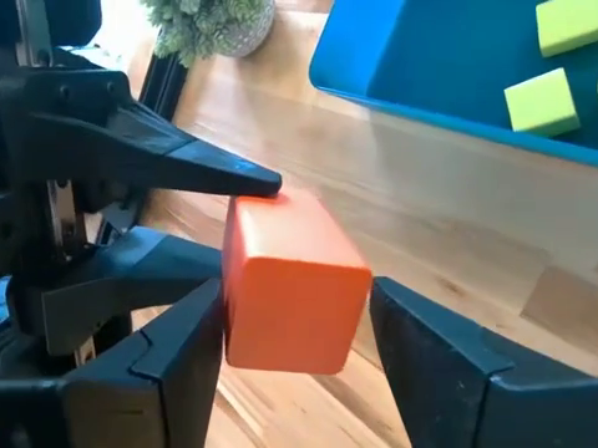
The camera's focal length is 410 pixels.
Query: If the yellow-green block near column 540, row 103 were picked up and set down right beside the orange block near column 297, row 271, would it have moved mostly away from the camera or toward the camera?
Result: toward the camera
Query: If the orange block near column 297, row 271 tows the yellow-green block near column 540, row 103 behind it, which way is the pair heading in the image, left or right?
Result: left
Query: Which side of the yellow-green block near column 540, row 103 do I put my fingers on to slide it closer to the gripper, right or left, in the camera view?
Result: right
